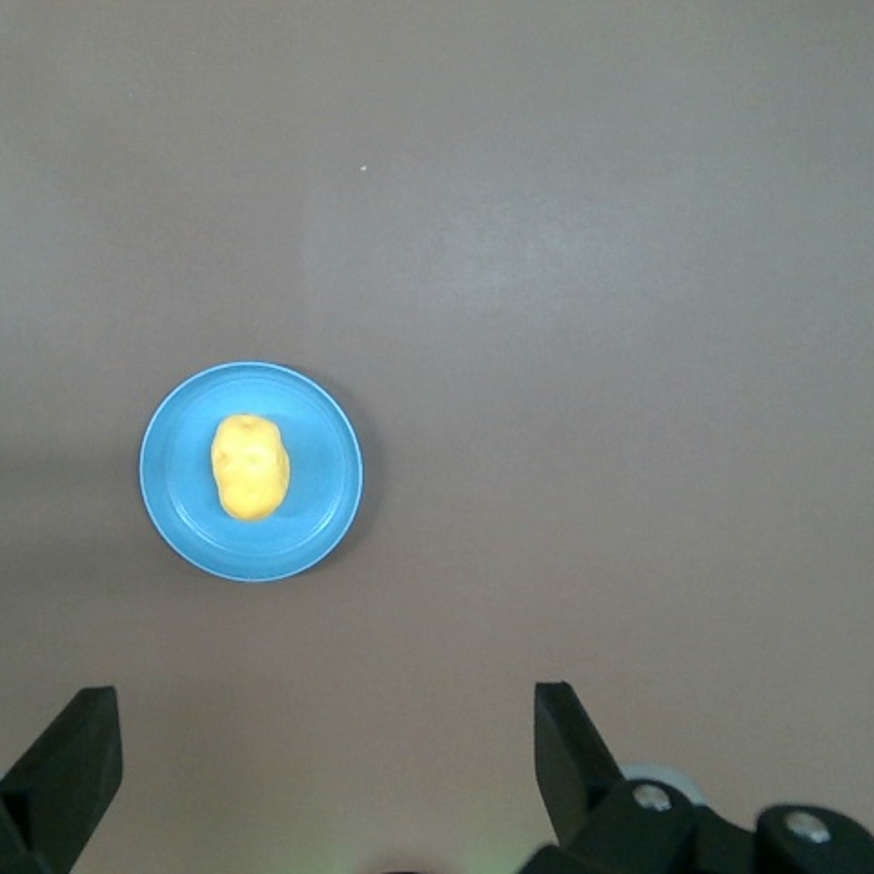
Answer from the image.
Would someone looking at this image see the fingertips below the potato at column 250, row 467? yes
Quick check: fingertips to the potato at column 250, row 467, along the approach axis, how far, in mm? 419 millimetres
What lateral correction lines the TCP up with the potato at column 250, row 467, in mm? 87 millimetres to the left
